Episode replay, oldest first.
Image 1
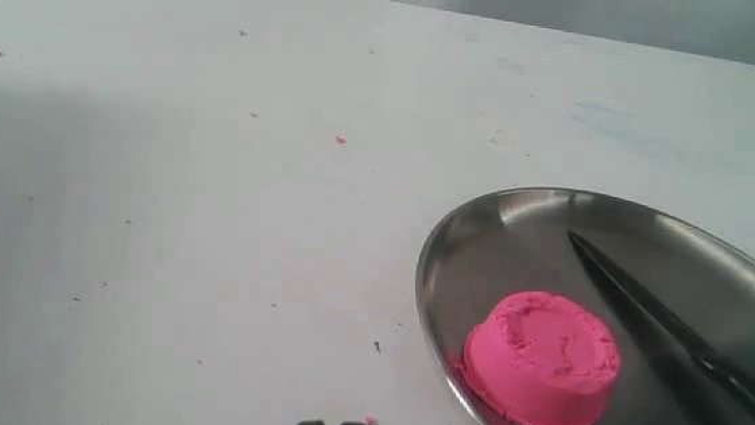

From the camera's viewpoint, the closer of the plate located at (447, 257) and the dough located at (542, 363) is the dough.
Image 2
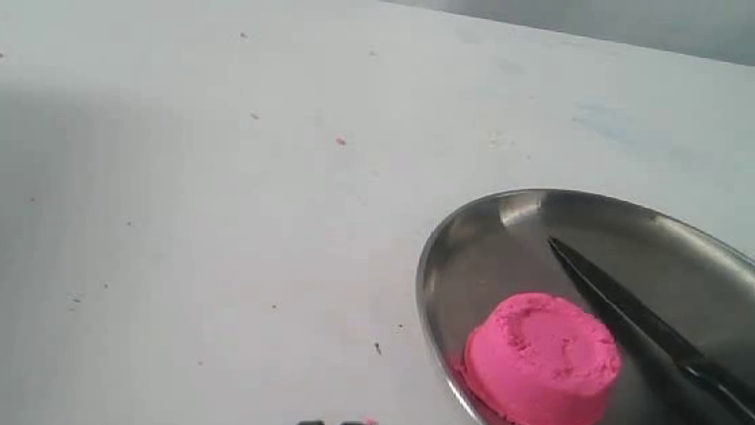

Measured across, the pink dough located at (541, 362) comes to 7.0 centimetres.
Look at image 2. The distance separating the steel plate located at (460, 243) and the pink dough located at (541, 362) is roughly 11.4 centimetres.
